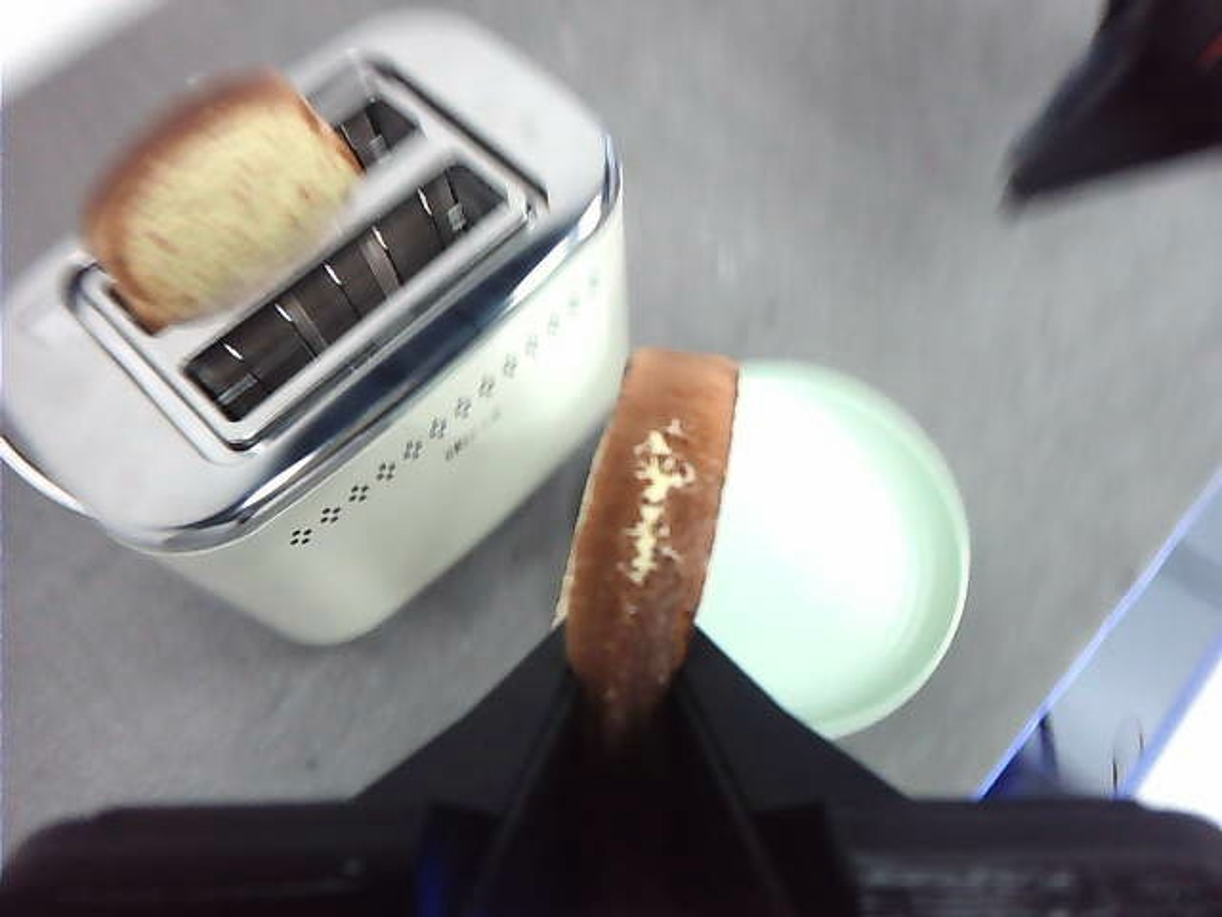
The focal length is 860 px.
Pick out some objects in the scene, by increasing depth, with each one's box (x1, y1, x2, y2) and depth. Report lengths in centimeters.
cream toaster: [2, 11, 628, 644]; 30.9 cm
light green plate: [697, 361, 970, 737]; 46.0 cm

